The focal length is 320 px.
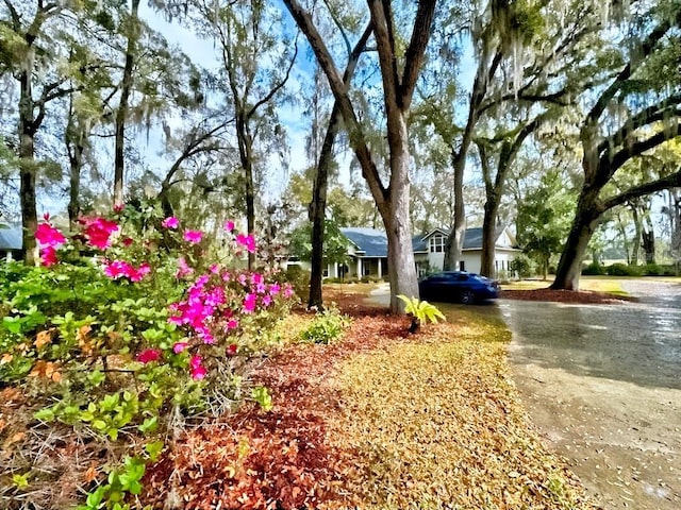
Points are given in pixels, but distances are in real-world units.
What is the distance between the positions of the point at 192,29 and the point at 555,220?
20.1 metres

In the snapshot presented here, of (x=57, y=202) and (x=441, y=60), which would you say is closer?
(x=441, y=60)

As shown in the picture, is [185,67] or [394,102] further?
[185,67]

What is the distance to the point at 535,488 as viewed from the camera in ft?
7.12

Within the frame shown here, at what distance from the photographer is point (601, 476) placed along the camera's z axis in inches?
90.4

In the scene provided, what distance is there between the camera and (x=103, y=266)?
90.6 inches

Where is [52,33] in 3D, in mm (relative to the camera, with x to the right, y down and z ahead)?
(-7660, -5904, 8422)

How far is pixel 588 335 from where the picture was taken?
20.4ft

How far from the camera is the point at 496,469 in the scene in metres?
2.34

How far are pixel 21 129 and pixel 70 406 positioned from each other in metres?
11.9

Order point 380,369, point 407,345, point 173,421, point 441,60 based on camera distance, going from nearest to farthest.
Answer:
point 173,421
point 380,369
point 407,345
point 441,60

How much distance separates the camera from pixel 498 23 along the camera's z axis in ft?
22.5

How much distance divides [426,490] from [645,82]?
11.6 meters

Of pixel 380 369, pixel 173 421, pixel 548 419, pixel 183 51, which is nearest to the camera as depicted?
pixel 173 421

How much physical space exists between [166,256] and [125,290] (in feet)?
1.95

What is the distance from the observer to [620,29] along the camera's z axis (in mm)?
8469

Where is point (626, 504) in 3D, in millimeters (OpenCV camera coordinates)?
(1850, 1615, 2049)

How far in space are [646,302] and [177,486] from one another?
1450cm

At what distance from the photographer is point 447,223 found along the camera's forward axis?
33.6 meters

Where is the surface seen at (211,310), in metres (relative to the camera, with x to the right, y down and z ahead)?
(-0.94, 0.41, 2.30)

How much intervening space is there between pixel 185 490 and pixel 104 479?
0.50 metres

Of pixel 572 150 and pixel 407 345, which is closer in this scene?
pixel 407 345

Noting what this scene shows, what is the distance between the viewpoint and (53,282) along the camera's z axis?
211cm
